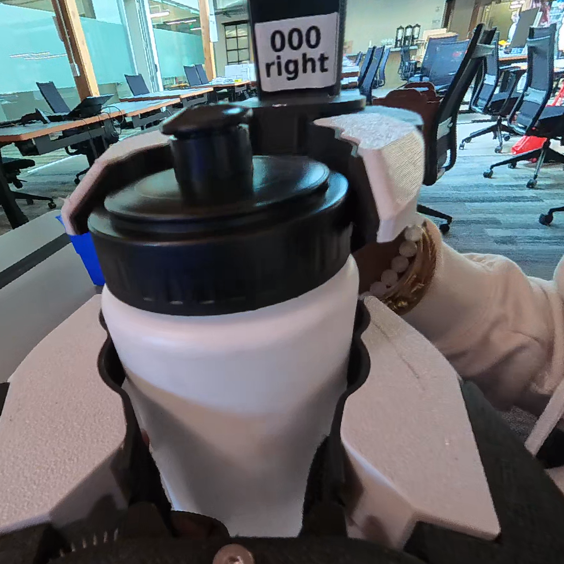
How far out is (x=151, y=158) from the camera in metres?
0.112

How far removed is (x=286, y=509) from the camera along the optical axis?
4.15 inches

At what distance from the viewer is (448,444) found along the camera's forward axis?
0.072 meters

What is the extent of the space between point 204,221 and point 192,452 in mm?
64

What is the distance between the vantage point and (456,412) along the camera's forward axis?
8.0 cm

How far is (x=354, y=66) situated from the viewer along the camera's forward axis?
549.4 centimetres

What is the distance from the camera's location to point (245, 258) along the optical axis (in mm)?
69

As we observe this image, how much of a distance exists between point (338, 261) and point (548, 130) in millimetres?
3742

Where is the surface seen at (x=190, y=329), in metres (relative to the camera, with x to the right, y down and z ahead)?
(-0.020, 0.011, 0.074)

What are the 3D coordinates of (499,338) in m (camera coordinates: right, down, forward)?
(0.152, 0.043, 0.275)

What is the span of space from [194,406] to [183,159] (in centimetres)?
5.7

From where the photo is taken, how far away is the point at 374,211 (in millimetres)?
84

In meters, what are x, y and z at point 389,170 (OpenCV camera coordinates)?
(0.023, -0.024, 0.087)

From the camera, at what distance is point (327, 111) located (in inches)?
6.38

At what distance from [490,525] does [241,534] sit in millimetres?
78

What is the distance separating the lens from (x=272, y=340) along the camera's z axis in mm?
76
